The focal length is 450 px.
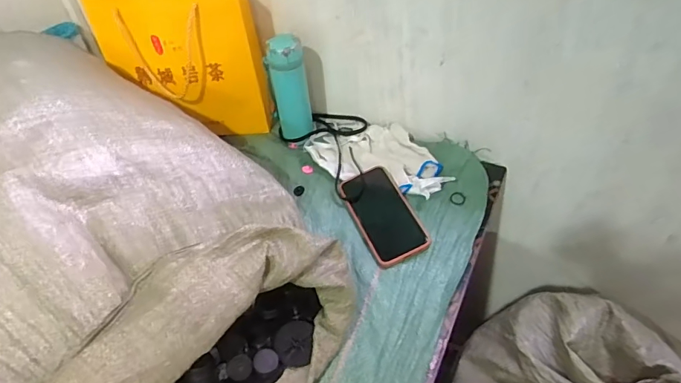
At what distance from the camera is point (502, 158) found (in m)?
0.729

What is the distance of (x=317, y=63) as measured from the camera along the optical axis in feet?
2.553

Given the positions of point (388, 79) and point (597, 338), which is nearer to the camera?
point (597, 338)

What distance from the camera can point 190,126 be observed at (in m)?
0.615

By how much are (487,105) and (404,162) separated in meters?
0.152

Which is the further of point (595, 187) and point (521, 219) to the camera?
point (521, 219)

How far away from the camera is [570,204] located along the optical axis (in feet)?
2.267

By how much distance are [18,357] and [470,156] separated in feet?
1.972

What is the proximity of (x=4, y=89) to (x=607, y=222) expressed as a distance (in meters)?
0.841

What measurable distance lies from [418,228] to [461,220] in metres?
0.064

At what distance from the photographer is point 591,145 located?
627 millimetres

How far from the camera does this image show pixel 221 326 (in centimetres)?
44.6

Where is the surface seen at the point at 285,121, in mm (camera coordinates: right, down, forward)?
(-94, -119, 761)

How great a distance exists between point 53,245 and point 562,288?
76.8cm

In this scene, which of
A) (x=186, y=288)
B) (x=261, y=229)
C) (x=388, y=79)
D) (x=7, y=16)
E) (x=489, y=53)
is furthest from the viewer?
(x=7, y=16)

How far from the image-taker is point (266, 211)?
581mm

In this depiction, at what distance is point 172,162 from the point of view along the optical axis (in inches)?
22.13

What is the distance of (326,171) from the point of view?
70.8 cm

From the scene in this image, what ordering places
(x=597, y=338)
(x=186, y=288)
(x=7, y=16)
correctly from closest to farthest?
(x=186, y=288) < (x=597, y=338) < (x=7, y=16)

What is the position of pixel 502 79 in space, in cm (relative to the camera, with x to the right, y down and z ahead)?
(23.6, -16.3, 65.4)

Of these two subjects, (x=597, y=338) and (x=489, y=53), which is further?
(x=489, y=53)

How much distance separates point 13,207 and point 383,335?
417 mm

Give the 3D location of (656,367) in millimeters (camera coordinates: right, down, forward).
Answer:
(358, 199, 511)
